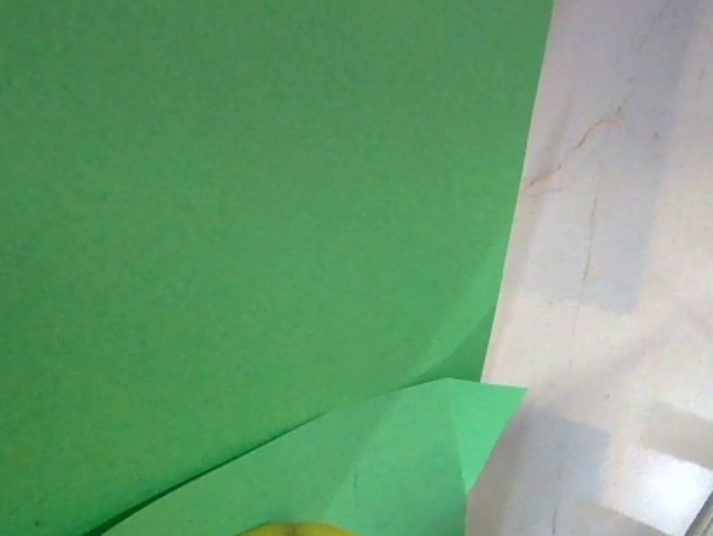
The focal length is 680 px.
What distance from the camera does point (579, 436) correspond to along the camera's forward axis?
0.630ft

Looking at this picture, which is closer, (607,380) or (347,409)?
(347,409)

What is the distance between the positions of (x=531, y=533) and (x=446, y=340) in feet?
0.30

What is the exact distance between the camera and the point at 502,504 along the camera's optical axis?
0.16 meters

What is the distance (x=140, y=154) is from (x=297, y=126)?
2.1 centimetres

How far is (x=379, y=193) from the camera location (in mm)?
92

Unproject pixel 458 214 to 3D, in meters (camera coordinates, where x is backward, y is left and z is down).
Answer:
(-0.110, -0.016, -0.008)

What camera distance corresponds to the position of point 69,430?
61 millimetres

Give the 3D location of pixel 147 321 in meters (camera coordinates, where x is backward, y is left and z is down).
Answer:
(-0.066, 0.021, 0.005)

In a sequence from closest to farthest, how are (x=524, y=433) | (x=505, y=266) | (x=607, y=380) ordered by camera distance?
1. (x=505, y=266)
2. (x=524, y=433)
3. (x=607, y=380)

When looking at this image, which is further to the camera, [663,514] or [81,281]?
[663,514]

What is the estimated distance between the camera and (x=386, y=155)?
0.300 ft

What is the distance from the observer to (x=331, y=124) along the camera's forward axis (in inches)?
3.22

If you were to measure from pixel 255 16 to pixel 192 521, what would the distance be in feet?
0.18

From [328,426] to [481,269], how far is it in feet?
0.14

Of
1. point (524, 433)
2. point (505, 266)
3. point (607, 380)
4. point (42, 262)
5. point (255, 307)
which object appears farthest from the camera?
point (607, 380)

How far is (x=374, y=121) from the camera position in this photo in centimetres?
8.8

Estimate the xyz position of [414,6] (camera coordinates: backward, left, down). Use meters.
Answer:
(-0.090, -0.007, -0.034)

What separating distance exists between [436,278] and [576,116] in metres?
0.05

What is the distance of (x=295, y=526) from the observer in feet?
0.28

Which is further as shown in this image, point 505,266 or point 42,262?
point 505,266

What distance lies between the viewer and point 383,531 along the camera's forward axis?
4.37 inches
